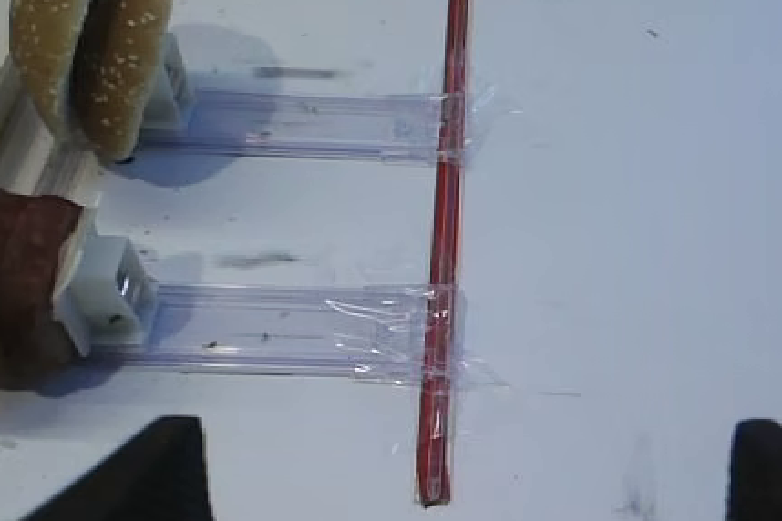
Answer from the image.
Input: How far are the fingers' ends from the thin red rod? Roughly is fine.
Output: 11 inches.
